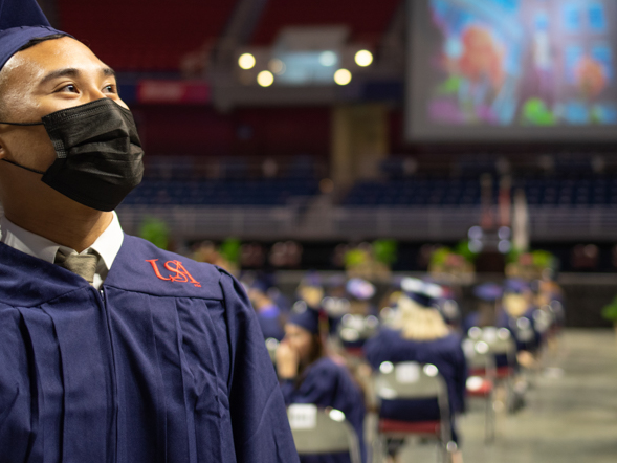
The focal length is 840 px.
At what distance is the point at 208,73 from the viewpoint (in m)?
22.9

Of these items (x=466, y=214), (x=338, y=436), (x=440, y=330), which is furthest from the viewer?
(x=466, y=214)

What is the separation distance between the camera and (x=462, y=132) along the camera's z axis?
17.1 m

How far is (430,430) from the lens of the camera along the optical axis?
578cm

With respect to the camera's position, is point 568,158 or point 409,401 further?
point 568,158

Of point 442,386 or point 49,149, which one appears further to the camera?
point 442,386

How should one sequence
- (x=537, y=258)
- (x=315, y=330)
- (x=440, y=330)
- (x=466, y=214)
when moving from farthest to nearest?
(x=466, y=214), (x=537, y=258), (x=440, y=330), (x=315, y=330)

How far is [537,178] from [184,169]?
32.4 ft

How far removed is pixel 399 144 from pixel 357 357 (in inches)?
588

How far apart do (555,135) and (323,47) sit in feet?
26.8

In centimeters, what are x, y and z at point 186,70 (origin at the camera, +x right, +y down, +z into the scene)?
(-327, -438, 2331)

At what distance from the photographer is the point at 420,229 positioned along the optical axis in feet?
62.3

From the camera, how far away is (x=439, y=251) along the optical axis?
1629 cm

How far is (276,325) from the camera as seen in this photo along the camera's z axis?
642cm

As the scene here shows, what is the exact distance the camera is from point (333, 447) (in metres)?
4.11

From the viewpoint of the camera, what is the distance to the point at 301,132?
24.5 metres

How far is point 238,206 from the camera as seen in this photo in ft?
69.5

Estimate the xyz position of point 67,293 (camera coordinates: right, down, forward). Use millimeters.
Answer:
(-334, 86, 1223)

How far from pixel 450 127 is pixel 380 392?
39.5 ft

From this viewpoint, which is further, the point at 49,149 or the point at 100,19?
the point at 100,19

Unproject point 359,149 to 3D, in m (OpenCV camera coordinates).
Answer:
(1.47, -2.34, 23.89)

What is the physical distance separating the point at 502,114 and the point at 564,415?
9.49 metres

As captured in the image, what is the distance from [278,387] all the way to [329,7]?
23.5 meters
